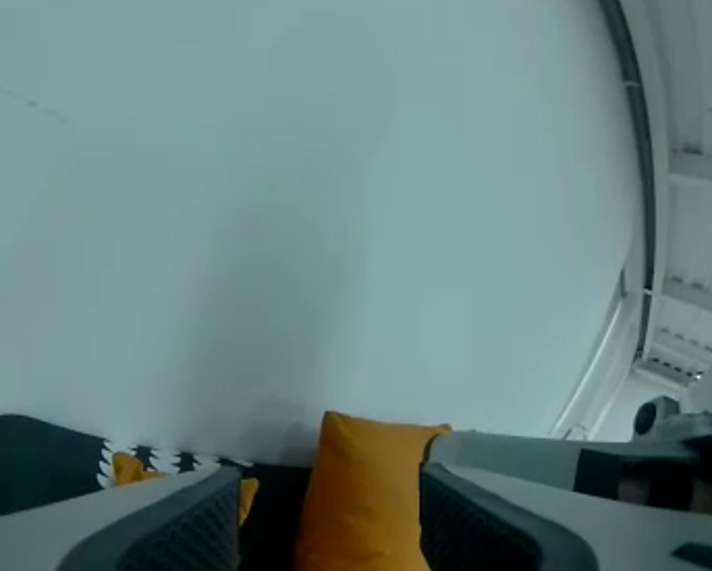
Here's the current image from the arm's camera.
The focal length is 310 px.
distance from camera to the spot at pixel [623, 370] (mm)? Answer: 3116
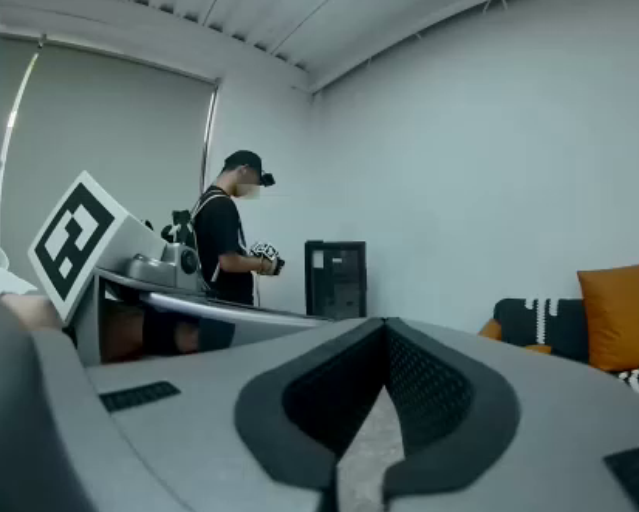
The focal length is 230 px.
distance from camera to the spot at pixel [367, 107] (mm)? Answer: 1747
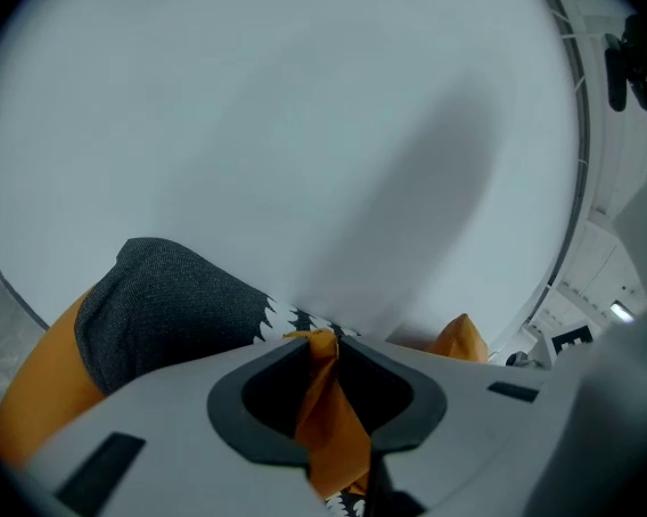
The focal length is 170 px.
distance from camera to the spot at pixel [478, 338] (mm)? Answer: 250
